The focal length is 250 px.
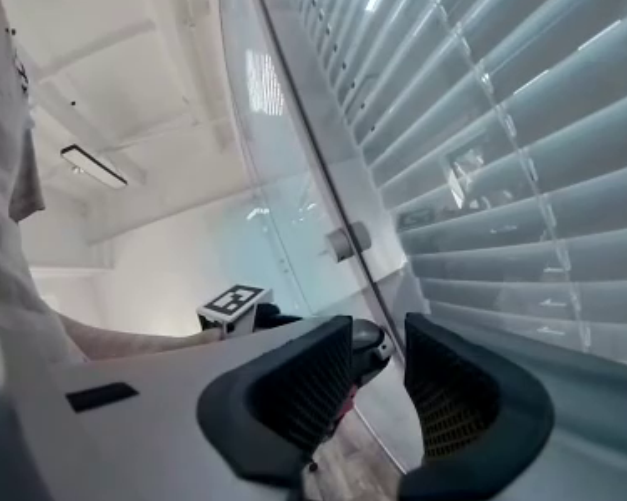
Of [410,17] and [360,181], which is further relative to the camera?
[360,181]

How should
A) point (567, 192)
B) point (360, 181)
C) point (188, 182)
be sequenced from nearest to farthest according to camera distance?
point (567, 192), point (360, 181), point (188, 182)

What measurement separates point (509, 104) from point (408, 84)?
0.256ft

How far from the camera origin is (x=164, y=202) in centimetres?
433.9

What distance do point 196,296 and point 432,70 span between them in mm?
4676

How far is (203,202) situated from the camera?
4.429 m

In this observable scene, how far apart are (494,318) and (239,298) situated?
0.823 ft

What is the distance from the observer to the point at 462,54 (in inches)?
3.40

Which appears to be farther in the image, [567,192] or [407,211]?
[407,211]

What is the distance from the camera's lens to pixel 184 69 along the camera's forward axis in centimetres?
227.5

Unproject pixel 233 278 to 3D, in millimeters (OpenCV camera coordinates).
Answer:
(-1326, 471, 4356)

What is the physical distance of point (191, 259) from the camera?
169.58 inches

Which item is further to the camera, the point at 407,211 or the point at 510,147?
the point at 407,211

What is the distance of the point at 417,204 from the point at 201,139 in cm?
468.6

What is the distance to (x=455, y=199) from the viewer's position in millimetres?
142

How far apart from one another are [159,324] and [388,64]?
4.950 m

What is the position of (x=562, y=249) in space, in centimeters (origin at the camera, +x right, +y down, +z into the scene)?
(11.3, 0.6, 8.3)

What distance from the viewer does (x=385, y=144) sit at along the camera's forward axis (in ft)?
0.632

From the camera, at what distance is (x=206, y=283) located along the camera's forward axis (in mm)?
4299

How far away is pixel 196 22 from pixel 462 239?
293.0cm

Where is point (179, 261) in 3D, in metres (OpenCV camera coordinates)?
(-2.234, 0.238, 4.278)

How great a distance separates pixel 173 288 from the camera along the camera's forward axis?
421.7cm

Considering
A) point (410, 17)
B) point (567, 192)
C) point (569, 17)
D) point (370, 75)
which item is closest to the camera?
point (569, 17)
